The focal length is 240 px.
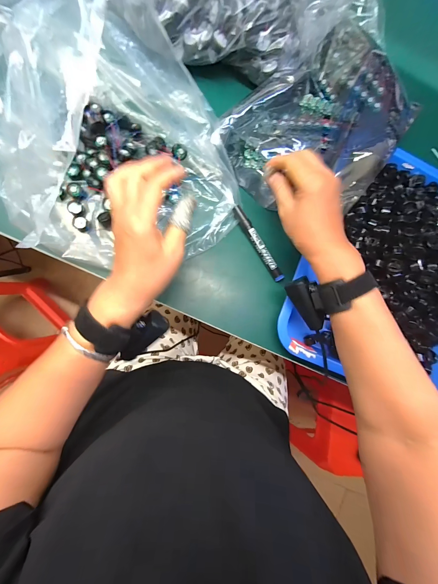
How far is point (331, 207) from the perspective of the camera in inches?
10.26

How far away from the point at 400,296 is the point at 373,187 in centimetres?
18.7

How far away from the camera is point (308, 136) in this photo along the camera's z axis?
376mm

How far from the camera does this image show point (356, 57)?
36.8 centimetres

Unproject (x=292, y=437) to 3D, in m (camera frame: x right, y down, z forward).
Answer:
(0.244, 0.481, 0.783)

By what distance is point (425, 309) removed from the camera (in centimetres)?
36.7

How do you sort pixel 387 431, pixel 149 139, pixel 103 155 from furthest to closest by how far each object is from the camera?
1. pixel 149 139
2. pixel 103 155
3. pixel 387 431

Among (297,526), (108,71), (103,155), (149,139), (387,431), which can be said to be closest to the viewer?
(297,526)

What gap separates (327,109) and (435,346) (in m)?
0.431

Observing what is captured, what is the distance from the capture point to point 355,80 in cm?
37.1

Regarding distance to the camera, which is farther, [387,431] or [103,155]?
[103,155]

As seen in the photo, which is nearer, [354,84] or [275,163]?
[275,163]

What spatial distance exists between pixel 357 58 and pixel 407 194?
22.6 centimetres

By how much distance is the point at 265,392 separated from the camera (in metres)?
0.505

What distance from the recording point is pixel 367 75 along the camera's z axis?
1.227 feet

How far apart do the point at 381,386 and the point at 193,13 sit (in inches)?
20.17

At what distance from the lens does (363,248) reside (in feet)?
1.244

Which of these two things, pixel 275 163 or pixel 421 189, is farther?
pixel 421 189

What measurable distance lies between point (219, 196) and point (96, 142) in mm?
187

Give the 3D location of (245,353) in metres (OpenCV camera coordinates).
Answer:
(0.064, 0.149, 0.576)

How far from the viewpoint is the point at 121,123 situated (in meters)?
0.342

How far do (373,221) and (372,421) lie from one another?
293 millimetres

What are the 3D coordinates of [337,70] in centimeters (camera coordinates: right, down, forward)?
(18.5, -34.6, 36.9)
